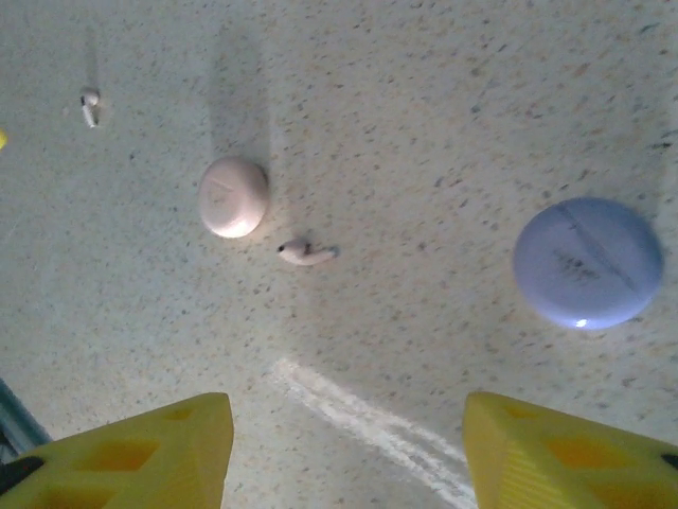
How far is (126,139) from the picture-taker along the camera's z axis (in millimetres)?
334

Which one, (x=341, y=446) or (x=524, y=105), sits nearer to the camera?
(x=524, y=105)

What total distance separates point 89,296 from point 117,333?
0.05 metres

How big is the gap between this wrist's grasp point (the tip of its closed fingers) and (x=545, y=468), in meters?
0.04

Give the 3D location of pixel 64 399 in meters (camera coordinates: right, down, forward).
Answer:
(-0.256, 0.130, 0.380)

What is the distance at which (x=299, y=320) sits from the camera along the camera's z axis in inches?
9.48

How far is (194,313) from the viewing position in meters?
0.29

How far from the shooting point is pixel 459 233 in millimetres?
193

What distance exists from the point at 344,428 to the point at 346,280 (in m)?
0.08

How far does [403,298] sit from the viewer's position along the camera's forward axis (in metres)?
0.21

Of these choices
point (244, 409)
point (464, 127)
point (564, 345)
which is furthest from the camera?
point (244, 409)

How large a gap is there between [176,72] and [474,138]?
22.9cm

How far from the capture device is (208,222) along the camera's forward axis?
25.4 centimetres

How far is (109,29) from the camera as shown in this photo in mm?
351

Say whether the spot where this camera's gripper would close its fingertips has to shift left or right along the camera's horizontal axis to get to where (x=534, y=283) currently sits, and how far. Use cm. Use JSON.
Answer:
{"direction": "right", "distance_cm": 7.3}

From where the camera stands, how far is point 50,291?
0.40 m

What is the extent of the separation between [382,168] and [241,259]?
0.361 feet

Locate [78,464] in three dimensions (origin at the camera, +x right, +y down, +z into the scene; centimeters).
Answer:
(-4.0, 3.2, 6.3)

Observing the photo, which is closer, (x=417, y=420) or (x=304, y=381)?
(x=417, y=420)

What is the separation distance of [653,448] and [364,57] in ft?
0.69

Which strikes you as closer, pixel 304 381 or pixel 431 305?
pixel 431 305

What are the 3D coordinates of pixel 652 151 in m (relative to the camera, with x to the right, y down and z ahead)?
(0.118, -0.041, 0.156)

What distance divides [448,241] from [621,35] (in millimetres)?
105

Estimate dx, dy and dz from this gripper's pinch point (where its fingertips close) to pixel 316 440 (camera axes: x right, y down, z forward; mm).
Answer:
(-15, 68, 140)

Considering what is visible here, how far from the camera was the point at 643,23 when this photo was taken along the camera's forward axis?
0.518ft

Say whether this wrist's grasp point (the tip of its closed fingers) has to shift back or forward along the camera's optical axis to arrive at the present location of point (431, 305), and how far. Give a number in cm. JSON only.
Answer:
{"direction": "forward", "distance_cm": 10.7}

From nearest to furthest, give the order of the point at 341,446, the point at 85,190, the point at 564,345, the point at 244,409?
the point at 564,345 < the point at 341,446 < the point at 244,409 < the point at 85,190
